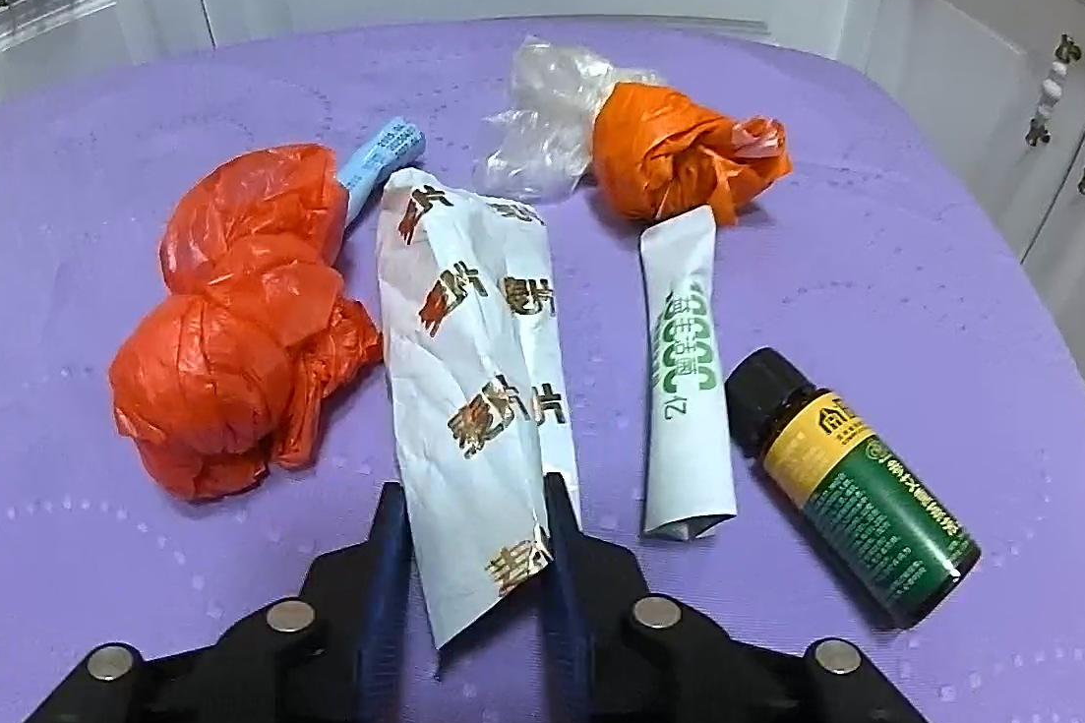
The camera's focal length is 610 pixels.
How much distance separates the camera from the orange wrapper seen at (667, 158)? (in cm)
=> 15.6 centimetres
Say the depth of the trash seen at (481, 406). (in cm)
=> 11.2 centimetres
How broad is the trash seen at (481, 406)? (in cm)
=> 4.0 centimetres
